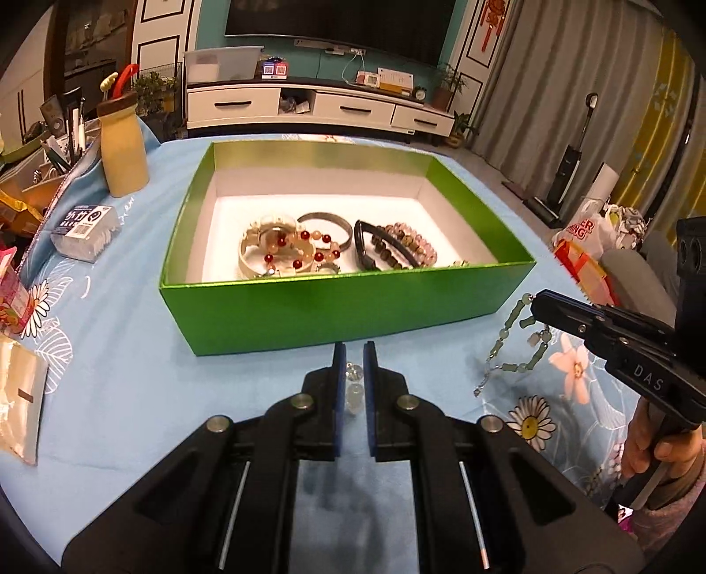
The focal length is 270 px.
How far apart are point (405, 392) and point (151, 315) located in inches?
7.73

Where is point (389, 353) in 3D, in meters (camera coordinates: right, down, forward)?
(0.028, 0.055, 0.198)

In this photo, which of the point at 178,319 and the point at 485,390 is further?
the point at 485,390

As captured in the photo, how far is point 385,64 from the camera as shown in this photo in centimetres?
164.2

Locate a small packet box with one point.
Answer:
(83, 235)

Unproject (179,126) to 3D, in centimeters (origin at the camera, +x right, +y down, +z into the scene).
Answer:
(-117.7, -103.8, 134.1)

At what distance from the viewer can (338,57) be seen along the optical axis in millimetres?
1522

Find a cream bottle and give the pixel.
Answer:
(123, 150)

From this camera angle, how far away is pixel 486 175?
199.4 cm

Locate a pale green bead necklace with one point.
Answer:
(507, 340)

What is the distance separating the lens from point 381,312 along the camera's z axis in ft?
0.585

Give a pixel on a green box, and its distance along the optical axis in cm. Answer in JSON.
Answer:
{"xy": [344, 304], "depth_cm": 15.9}

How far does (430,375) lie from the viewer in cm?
19.2

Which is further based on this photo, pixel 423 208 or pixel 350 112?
pixel 350 112

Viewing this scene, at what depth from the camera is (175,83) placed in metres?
1.109

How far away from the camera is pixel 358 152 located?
0.967 feet

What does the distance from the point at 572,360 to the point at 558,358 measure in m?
0.027

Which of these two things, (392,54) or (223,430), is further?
(392,54)

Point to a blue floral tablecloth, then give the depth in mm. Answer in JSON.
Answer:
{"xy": [131, 389], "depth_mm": 128}

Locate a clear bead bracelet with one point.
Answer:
(353, 380)

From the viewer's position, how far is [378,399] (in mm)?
81

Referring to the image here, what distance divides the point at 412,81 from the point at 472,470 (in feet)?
8.123

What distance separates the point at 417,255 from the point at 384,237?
50 millimetres
